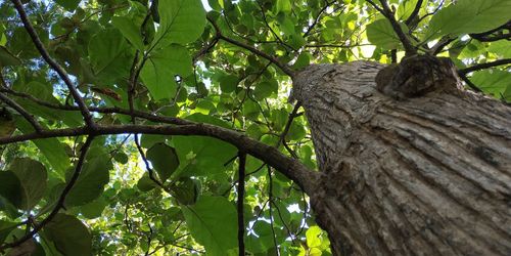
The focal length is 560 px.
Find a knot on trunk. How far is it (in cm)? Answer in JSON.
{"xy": [417, 77], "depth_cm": 97.8}
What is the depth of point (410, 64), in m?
0.964
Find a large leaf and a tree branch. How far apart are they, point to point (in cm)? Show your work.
Large leaf: pixel (203, 151), depth ~ 125.9 cm
Tree branch: pixel (252, 50), depth ~ 199.4 cm
Difference across the image ~ 34.1 cm
Depth difference = 199.4 - 125.9 = 73.5 cm
Straight-line distance = sqrt(difference across the image**2 + depth difference**2) = sqrt(34.1**2 + 73.5**2) = 81.0 cm
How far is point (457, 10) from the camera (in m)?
1.072
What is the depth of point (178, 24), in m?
1.141
